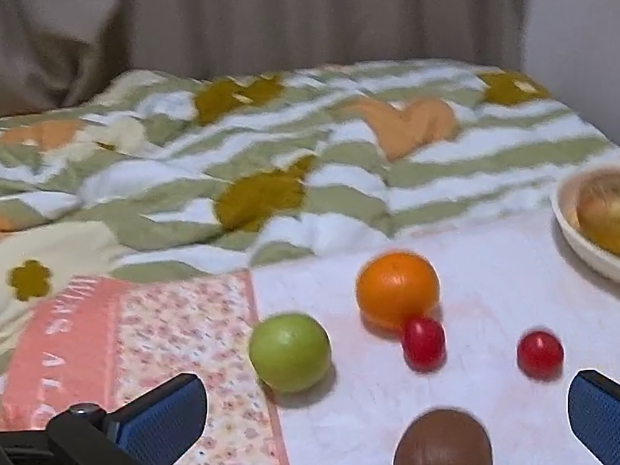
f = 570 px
Along the camera's viewing axis, the green fruit located at <290, 352> is 33.0 centimetres out.
Between the brown kiwi located at <442, 464> and the cloth located at <539, 404>, the one closer to the camera is the brown kiwi.
The physical width of the green fruit located at <290, 352> comes out to 5.1 centimetres.
